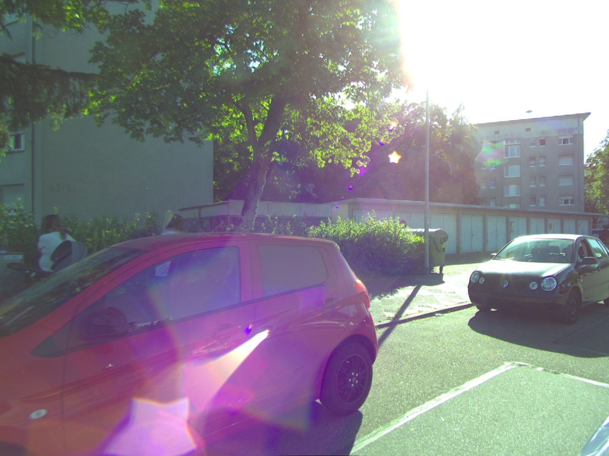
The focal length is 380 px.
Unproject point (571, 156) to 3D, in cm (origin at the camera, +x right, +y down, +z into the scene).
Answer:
(3604, -925, 4941)

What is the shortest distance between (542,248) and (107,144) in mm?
18108

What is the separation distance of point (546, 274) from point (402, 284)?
3911 mm

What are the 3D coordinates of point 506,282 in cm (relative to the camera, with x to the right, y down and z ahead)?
(339, 88, 620)

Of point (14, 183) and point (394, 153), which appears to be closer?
point (14, 183)

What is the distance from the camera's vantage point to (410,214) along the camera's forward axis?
1957 cm

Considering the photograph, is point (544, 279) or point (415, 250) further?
point (415, 250)

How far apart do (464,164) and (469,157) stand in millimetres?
1444

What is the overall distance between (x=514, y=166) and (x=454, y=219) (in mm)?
43626

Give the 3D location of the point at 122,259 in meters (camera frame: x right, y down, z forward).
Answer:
(-1.07, 0.18, 2.28)

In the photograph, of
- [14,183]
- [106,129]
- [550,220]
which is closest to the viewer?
[14,183]

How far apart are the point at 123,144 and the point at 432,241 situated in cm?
1538

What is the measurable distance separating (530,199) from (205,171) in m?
46.4

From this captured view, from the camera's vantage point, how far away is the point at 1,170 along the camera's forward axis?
55.2ft

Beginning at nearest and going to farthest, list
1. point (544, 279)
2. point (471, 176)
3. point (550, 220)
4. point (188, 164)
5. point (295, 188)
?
point (544, 279), point (188, 164), point (550, 220), point (295, 188), point (471, 176)

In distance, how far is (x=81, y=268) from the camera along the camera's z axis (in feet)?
7.85

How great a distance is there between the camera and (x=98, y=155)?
698 inches

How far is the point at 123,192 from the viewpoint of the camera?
19.0m

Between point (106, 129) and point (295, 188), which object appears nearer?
point (106, 129)

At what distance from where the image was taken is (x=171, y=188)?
21747mm

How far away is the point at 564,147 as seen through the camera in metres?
49.6

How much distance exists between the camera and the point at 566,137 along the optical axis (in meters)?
54.2

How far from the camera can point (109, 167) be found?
18.2m
